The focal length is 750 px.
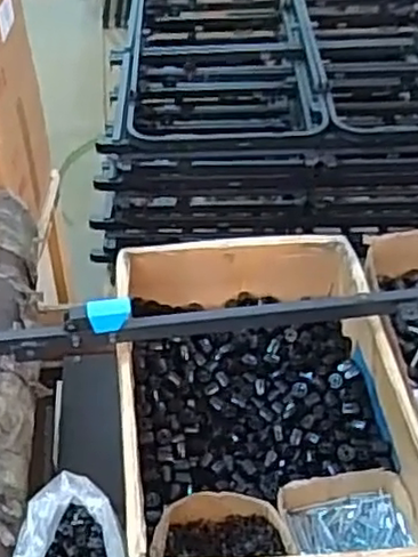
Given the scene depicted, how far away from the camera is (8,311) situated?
39.74 inches

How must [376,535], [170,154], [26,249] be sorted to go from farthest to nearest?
[170,154], [26,249], [376,535]

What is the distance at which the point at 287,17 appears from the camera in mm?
2509

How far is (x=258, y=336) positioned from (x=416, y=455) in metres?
0.333

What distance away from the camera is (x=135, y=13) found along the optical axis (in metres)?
2.352

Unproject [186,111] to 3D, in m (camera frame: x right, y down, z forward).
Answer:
(-0.073, -0.523, 2.414)

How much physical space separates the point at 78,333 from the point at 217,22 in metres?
2.029

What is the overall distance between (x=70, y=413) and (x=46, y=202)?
56.3cm

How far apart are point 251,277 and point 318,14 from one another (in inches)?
74.98

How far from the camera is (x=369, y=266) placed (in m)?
1.185

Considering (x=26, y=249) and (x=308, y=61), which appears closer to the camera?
(x=26, y=249)

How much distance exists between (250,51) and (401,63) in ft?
1.498

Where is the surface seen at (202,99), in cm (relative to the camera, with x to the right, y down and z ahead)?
(-2.4, -57.4, 248.8)

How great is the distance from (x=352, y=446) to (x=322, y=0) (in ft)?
7.179

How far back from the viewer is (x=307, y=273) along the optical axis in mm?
1175

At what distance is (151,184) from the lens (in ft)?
6.260

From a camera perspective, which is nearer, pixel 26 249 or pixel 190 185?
pixel 26 249

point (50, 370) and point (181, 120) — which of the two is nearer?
point (50, 370)

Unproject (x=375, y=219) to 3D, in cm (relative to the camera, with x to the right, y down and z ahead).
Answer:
(50.9, -17.7, 238.2)

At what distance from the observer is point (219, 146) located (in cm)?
188.6

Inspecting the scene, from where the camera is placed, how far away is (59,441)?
113.0cm

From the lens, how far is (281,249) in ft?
3.769

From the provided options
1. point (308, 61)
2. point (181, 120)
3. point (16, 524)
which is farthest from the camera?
point (181, 120)
